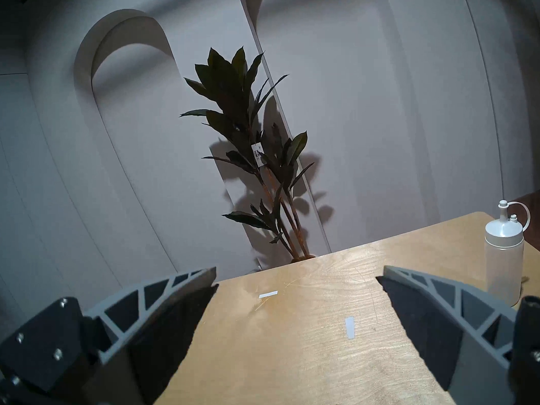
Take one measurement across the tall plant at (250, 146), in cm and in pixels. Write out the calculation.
True size ≈ 113.1 cm
Edge pixels: (220, 55), (286, 249)
Size in pixels = √((286 - 220)² + (249 - 55)²) = 205 px
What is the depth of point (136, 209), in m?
1.78
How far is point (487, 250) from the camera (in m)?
0.31
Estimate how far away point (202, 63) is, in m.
1.37
